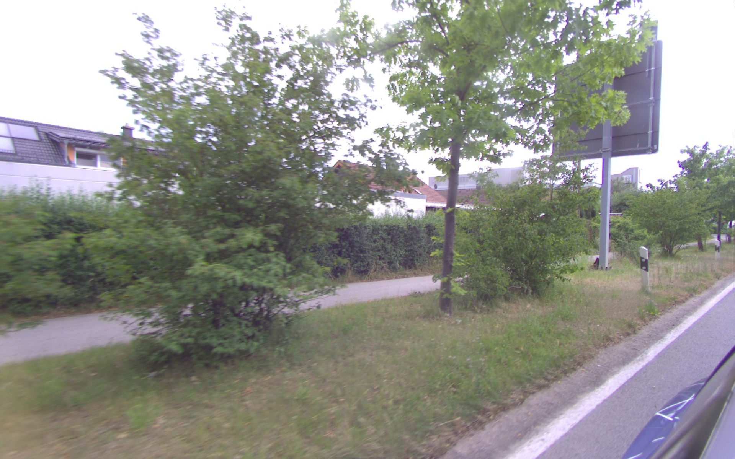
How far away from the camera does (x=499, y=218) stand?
745cm

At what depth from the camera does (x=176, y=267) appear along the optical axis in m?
3.76

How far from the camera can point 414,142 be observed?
223 inches

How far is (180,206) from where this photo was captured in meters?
3.92

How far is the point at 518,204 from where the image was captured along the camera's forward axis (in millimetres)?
7895

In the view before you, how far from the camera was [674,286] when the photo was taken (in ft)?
26.9

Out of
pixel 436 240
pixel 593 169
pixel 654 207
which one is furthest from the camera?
pixel 654 207

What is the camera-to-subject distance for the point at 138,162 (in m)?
3.90

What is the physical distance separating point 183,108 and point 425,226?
1098cm

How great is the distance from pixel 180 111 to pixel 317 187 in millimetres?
1299

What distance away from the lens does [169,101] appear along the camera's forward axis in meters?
2.96

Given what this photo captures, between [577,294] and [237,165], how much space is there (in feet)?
22.6

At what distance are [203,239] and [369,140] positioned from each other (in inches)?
66.7

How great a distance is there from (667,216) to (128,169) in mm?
20735

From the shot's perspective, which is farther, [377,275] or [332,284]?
[377,275]

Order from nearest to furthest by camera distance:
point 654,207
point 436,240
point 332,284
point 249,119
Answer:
point 249,119 < point 436,240 < point 332,284 < point 654,207

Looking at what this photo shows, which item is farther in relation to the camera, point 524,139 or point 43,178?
point 43,178

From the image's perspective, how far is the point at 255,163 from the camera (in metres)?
3.63

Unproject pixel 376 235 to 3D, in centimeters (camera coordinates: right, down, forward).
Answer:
(42, 32, 1174)

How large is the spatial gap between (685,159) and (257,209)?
2784cm

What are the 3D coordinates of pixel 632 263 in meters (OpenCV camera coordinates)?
(8.90, 1.22, 12.52)

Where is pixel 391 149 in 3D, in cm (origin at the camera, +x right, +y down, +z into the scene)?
(30, -73, 385)

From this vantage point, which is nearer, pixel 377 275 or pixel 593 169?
pixel 593 169
